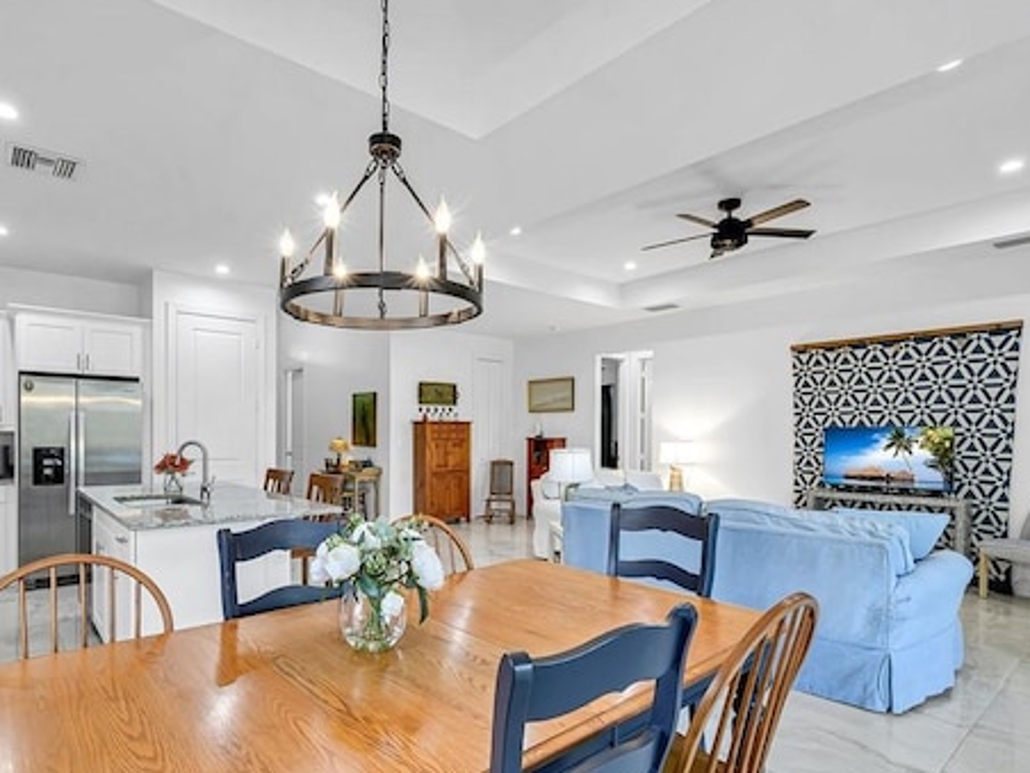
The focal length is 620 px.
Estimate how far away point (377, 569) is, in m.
1.446
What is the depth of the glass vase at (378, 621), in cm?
151.0
